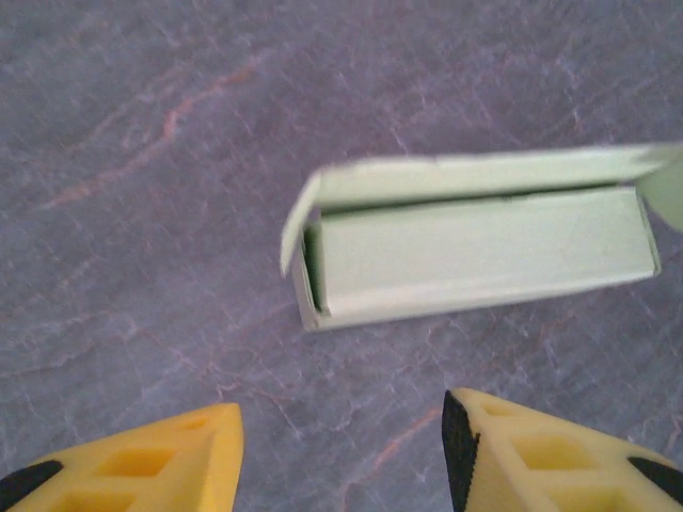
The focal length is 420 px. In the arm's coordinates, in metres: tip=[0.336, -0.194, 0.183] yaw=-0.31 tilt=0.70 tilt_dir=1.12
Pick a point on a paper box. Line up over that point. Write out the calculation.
Paper box: at (390, 239)
Going straight down, the gripper lands at: (313, 379)
Error right in the image ≈ 0.025 m
Error up in the image ≈ 0.056 m
Image right, in the arm's axes = (cos(yaw), sin(yaw)) = (cos(-0.31), sin(-0.31)) = (0.952, -0.305)
Image up, in the arm's axes = (-sin(yaw), cos(yaw)) = (0.305, 0.952)
Move = error right × image right + error up × image up = 0.025 × (0.952, -0.305) + 0.056 × (0.305, 0.952) = (0.041, 0.046) m
Target = tip + move = (0.336, -0.194) + (0.041, 0.046) = (0.377, -0.148) m
Distance to move = √(0.041² + 0.046²) = 0.062 m
Already lined up (within 0.02 m)? 0.062 ≥ 0.02, so no
